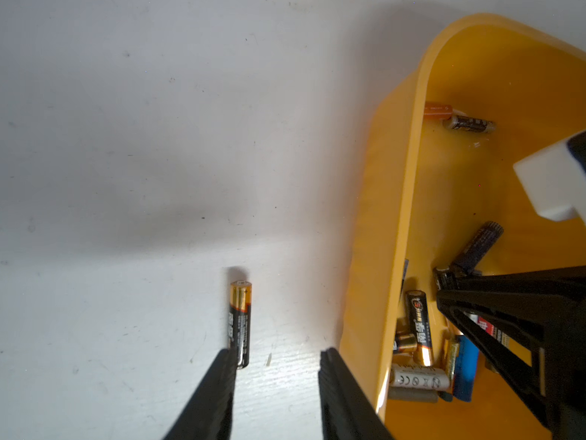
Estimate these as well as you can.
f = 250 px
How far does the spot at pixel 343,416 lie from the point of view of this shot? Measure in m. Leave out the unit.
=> 0.068
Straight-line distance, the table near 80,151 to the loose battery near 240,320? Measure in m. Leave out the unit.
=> 0.135
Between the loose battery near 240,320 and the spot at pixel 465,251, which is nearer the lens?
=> loose battery near 240,320
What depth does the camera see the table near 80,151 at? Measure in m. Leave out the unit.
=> 0.142
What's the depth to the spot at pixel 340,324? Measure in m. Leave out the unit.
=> 0.186
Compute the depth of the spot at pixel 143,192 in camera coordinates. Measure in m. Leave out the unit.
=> 0.151
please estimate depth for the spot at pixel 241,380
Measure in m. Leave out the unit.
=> 0.168
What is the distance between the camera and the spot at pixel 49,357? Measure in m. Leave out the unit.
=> 0.139
